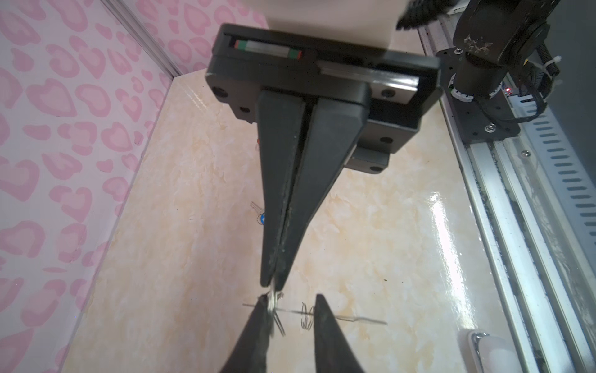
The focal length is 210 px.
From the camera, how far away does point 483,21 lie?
254 millimetres

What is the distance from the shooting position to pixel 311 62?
0.289 feet

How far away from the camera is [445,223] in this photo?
29.9 centimetres

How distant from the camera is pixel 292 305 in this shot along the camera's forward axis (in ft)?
1.034

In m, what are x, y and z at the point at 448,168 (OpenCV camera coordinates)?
(0.249, -0.026, 0.326)

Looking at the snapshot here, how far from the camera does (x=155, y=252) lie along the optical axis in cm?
43.2

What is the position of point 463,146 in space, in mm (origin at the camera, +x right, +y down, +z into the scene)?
(280, -60, 335)

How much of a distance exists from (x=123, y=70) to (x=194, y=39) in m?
0.215

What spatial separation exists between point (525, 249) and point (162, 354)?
1.795 feet

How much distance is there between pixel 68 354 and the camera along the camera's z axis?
399 millimetres

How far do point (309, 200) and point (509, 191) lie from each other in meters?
0.368

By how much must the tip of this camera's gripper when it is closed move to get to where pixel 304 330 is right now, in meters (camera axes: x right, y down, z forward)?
(0.021, 0.142, 0.204)

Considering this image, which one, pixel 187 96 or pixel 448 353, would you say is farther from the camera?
pixel 187 96

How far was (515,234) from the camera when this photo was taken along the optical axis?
0.889ft

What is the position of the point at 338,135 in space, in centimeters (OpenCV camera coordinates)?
(1.9, -1.9, 8.3)

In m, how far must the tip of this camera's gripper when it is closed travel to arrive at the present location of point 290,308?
0.252

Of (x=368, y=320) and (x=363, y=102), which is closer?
(x=363, y=102)

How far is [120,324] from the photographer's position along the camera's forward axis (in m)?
0.390

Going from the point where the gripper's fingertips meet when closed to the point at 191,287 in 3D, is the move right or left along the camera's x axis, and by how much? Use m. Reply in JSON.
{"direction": "left", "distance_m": 0.176}

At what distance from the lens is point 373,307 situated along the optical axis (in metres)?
0.285

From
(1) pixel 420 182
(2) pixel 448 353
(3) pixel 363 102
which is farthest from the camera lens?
(1) pixel 420 182

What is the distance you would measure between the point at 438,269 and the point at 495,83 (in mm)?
276

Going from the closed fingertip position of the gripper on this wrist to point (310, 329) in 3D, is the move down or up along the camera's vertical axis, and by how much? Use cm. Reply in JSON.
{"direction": "down", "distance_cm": 13.9}

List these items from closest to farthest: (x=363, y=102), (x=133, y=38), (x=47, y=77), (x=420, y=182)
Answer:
(x=363, y=102) < (x=420, y=182) < (x=47, y=77) < (x=133, y=38)

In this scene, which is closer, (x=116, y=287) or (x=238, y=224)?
(x=238, y=224)

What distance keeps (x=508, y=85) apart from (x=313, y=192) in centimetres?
46.9

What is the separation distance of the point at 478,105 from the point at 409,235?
23.2 centimetres
